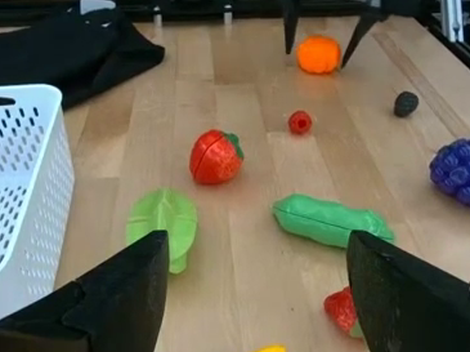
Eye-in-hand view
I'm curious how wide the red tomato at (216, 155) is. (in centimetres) ~4.3 centimeters
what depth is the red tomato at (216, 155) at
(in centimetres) ~34.4 centimeters
